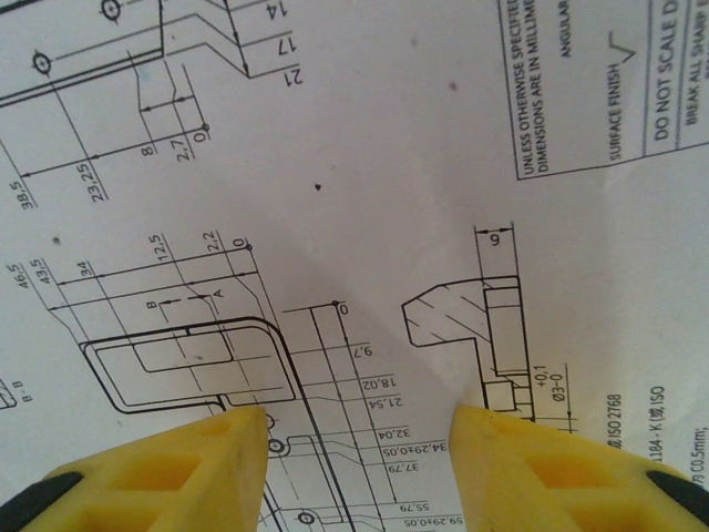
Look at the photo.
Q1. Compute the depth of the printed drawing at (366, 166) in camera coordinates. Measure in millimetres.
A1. 72 millimeters.

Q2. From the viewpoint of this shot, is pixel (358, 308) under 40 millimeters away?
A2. No.

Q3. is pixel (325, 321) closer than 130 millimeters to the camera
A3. Yes.

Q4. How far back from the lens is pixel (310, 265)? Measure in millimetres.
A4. 80 millimeters.

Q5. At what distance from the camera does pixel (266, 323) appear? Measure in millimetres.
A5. 86 millimeters.

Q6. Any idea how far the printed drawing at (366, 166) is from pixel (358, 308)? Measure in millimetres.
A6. 27 millimeters.

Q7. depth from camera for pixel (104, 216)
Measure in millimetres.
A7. 81 millimeters.

